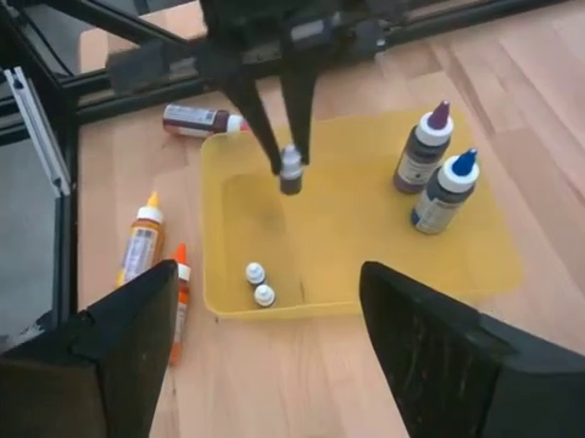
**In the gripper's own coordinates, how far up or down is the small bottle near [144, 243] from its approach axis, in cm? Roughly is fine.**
11 cm down.

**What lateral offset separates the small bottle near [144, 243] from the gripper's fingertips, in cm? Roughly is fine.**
10 cm left.

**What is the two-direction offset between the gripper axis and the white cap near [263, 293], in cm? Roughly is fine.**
1 cm right, 14 cm down.

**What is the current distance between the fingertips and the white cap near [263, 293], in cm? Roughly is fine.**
26 cm.

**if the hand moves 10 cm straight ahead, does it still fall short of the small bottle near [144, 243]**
Yes.

